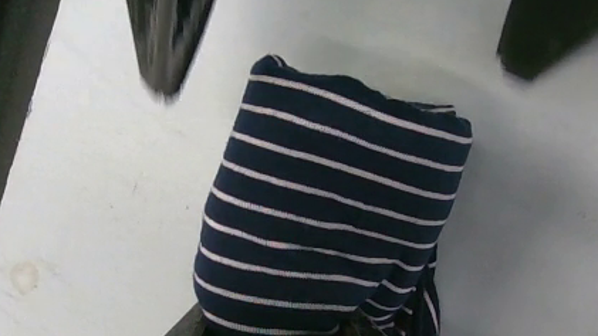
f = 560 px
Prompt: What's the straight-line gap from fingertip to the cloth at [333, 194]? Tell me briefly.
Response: Close to 4.4 centimetres.

